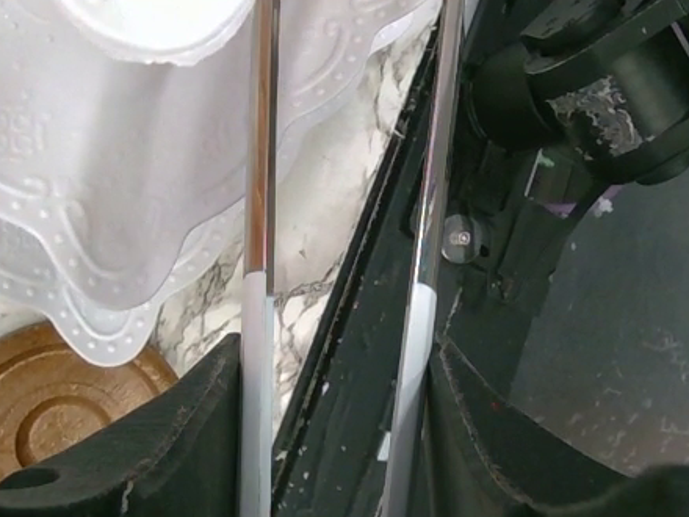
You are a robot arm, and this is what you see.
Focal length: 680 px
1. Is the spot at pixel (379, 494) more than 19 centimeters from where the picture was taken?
Yes.
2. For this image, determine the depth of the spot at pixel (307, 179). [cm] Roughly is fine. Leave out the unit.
37
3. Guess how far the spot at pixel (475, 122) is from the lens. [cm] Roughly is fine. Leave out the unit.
39
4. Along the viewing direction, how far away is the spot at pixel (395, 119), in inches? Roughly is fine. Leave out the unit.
15
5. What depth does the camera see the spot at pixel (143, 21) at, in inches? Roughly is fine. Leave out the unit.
3
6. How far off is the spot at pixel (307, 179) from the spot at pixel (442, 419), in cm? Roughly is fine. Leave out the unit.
28
